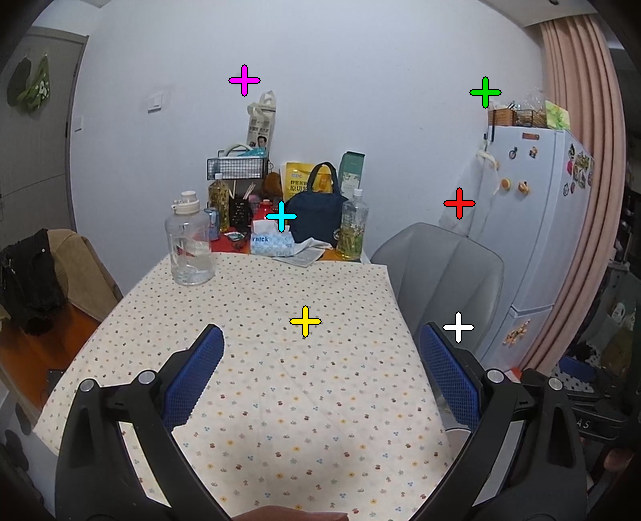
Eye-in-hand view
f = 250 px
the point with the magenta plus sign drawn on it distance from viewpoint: 90 cm.
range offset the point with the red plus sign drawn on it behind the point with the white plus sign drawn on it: 56 cm.
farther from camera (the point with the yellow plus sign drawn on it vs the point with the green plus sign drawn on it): The point with the green plus sign drawn on it.
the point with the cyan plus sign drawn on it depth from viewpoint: 97 cm.
